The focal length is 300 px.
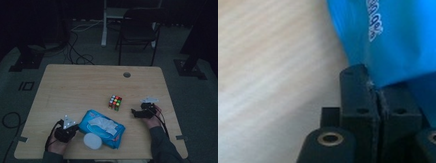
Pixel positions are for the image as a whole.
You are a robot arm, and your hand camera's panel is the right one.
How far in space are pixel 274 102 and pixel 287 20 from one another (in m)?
0.047

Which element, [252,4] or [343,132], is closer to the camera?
[343,132]

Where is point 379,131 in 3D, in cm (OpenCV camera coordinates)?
(1.4, 1.4, 8.1)

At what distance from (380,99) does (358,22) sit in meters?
0.035

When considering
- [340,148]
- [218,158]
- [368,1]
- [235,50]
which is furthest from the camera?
[235,50]

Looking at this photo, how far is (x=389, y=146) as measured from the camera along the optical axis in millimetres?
79

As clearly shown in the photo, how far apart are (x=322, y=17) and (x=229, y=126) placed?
0.234 feet

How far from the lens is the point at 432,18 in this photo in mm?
82

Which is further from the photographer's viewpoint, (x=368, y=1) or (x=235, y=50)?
(x=235, y=50)

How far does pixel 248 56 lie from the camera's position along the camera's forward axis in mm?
150

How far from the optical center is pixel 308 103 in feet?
0.451

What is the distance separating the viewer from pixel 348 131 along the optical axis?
0.076 metres

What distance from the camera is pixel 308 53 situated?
0.490ft

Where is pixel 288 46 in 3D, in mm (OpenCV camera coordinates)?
(-19, -17, 152)

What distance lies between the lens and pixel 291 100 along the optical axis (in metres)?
0.138

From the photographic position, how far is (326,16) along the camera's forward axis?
159 mm

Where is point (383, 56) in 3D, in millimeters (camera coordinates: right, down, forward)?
(17, -8, 92)

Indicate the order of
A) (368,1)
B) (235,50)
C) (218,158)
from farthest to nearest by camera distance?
(235,50) > (218,158) > (368,1)

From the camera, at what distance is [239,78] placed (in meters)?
0.144

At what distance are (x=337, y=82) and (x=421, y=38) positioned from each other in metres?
0.064

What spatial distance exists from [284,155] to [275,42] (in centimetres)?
5.7

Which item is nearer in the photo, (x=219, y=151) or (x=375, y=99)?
(x=375, y=99)
